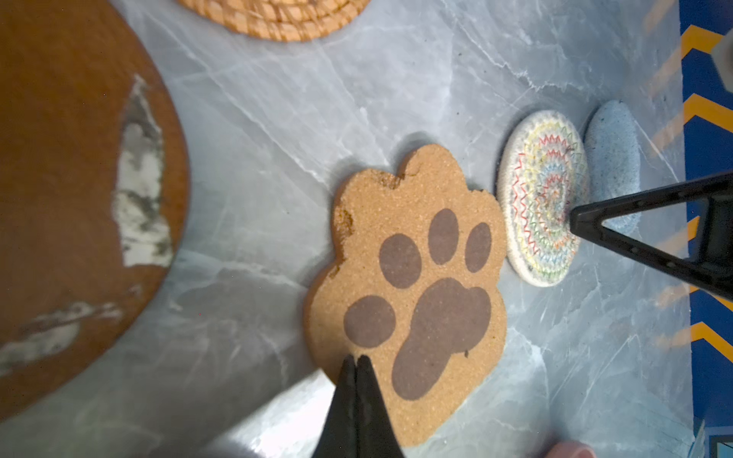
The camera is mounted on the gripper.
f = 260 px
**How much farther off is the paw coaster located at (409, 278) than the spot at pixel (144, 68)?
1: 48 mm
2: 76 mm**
1

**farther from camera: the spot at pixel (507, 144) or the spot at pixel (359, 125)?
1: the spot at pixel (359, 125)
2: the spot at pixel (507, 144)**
2

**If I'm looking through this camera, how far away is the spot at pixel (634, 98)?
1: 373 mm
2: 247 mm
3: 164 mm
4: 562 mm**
2

